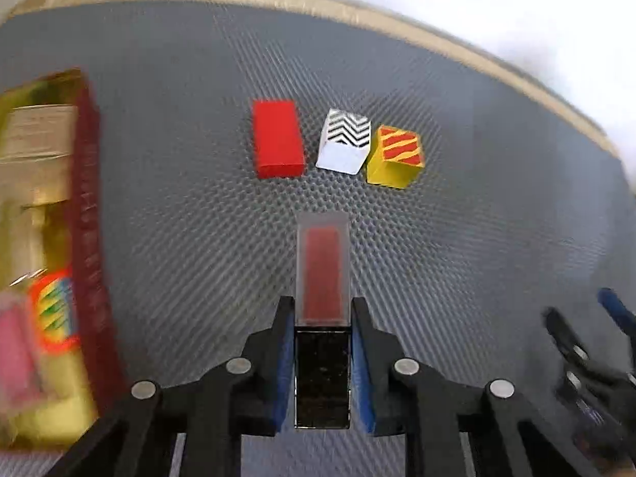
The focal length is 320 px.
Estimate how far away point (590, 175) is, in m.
0.315
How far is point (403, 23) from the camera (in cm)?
33.1
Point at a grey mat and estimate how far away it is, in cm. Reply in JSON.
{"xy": [183, 82], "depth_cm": 22.0}
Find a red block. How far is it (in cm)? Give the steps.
Position in the image: (277, 139)
Endpoints: (253, 140), (301, 137)
Size in pixels = √((301 − 253)² + (140 − 137)²) = 48 px
Real size ≈ 3.1 cm
Distance = focal length × real size ÷ size in pixels = 320 × 3.1 ÷ 48 = 20.7 cm
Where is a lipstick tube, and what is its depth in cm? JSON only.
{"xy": [321, 266], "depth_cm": 11.3}
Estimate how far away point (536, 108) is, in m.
0.337
